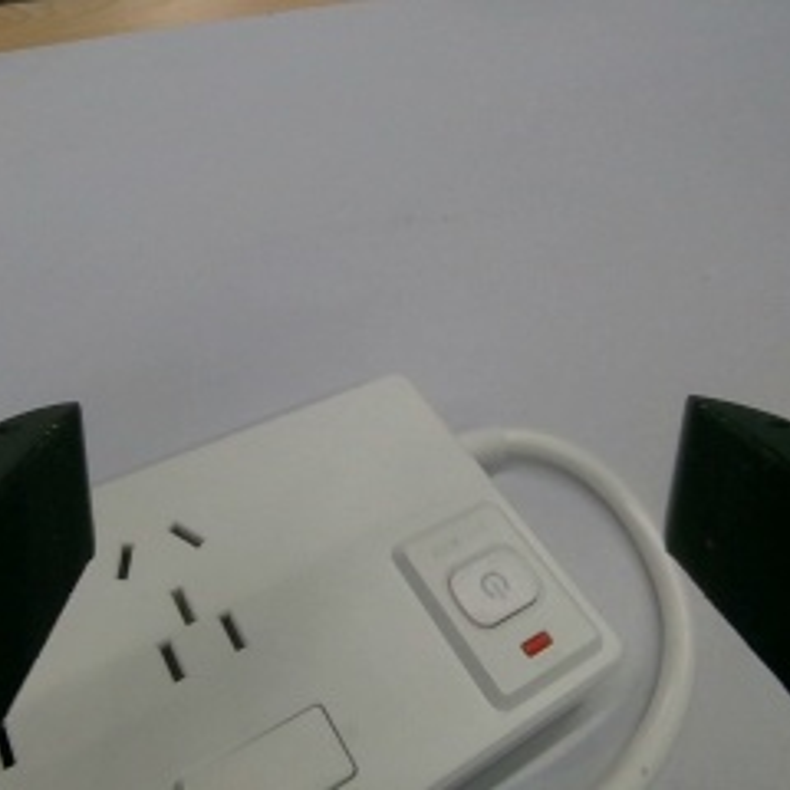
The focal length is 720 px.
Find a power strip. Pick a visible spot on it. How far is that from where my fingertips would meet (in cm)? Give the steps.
Where the fingertips would meet: at (364, 442), depth ~ 11.4 cm
Power strip: at (330, 633), depth ~ 14.1 cm
Ahead = object depth - fingertip depth = 14.1 - 11.4 = 2.7 cm
Right of the fingertips ~ -0.4 cm
Down from the fingertips ~ 4.0 cm
Straight-line distance = sqrt(ahead**2 + right**2 + down**2) = sqrt(2.7**2 + (-0.4)**2 + 4.0**2) = 4.8 cm
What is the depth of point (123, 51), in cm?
33.2
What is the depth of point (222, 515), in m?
0.156
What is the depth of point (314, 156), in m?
0.290
